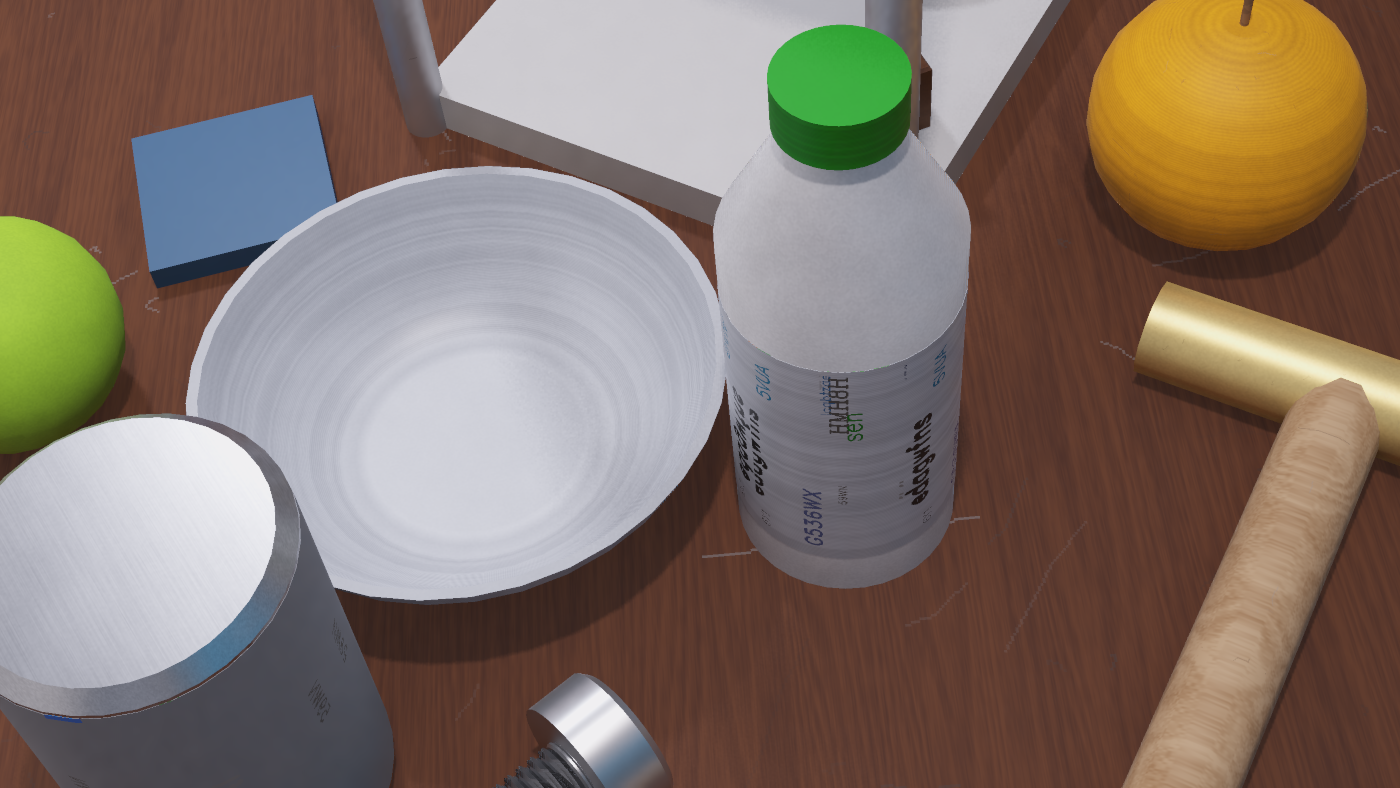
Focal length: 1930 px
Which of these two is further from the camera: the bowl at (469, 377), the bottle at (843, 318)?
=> The bowl
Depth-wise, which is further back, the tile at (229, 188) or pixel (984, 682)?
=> The tile at (229, 188)
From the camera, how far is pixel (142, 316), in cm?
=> 58.3 cm
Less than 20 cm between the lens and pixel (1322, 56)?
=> No
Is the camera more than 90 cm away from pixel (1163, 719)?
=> No
